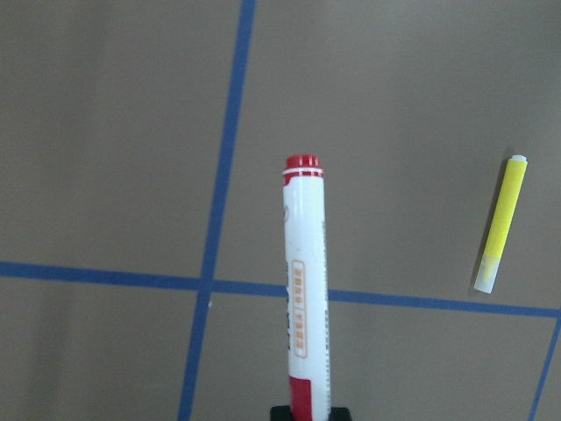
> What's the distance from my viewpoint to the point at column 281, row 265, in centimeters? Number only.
31.4
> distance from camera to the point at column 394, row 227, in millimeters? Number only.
343
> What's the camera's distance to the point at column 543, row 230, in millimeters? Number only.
402
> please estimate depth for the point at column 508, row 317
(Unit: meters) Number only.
0.405
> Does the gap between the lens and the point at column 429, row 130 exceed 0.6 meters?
No.
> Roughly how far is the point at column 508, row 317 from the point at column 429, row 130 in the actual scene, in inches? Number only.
8.4
